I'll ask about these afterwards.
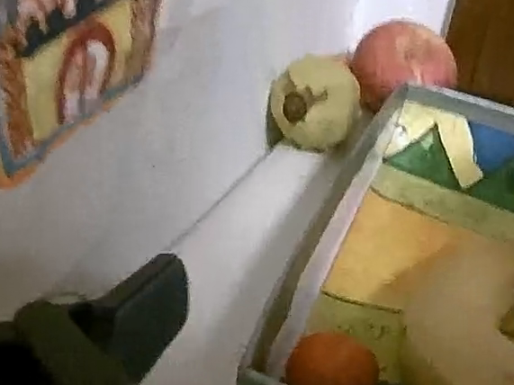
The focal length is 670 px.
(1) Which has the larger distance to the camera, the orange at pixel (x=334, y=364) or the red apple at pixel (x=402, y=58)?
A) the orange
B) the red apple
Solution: B
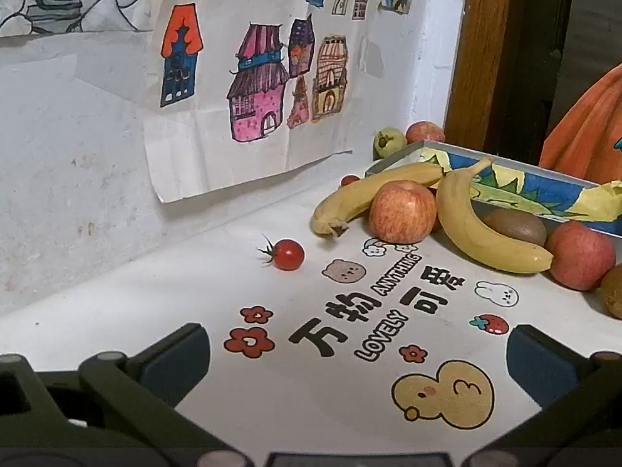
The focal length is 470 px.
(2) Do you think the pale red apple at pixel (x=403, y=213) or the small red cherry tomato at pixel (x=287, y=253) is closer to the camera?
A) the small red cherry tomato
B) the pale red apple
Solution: A
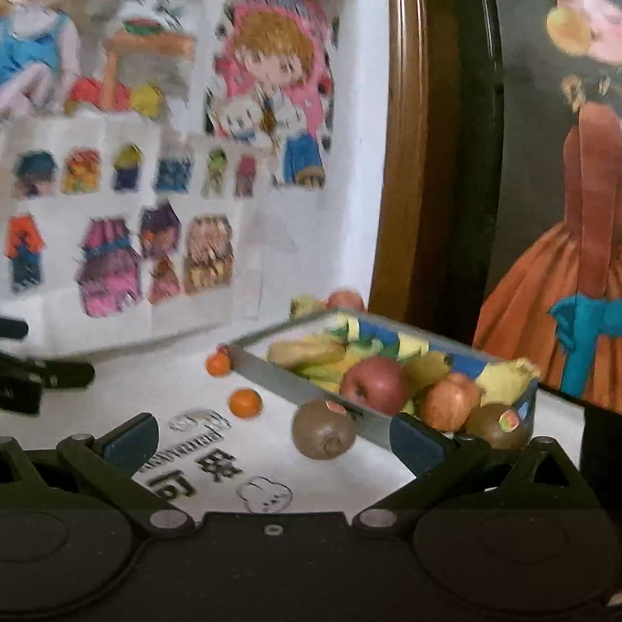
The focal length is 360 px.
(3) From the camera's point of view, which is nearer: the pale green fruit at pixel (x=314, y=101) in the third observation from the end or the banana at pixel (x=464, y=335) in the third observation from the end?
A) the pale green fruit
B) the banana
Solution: B
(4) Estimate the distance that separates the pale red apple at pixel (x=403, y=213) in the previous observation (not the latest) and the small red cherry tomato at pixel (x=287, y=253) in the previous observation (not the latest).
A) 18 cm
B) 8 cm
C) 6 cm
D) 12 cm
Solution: D
